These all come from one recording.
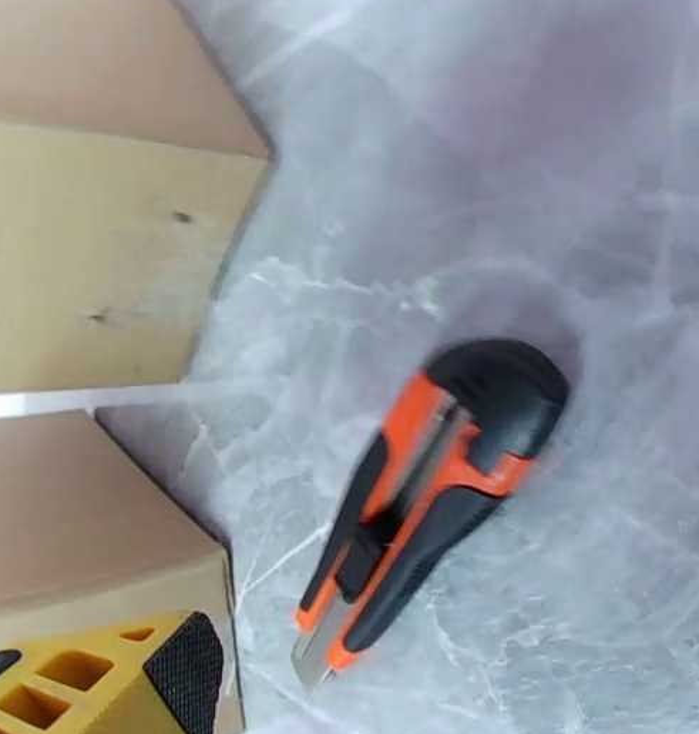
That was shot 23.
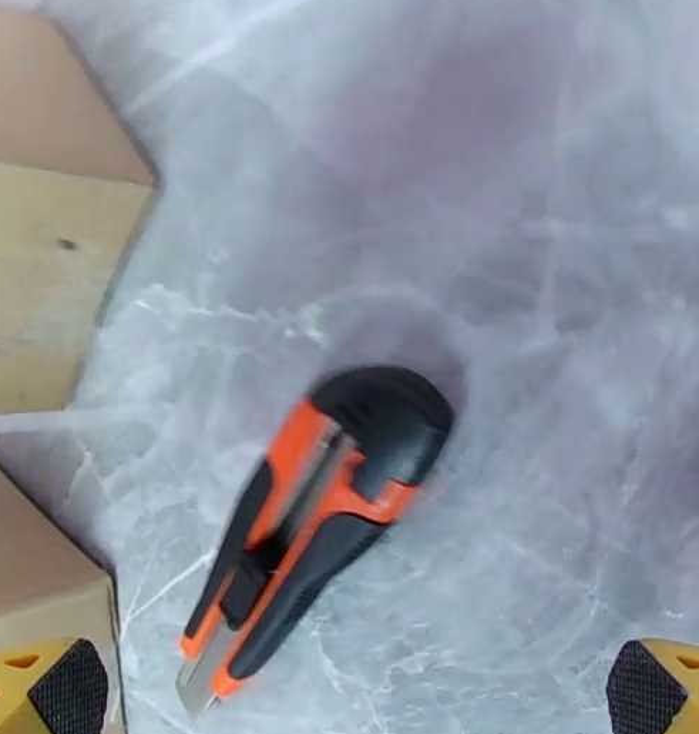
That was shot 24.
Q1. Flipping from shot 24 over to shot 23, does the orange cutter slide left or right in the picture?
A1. Right.

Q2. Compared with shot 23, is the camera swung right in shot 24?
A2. Yes.

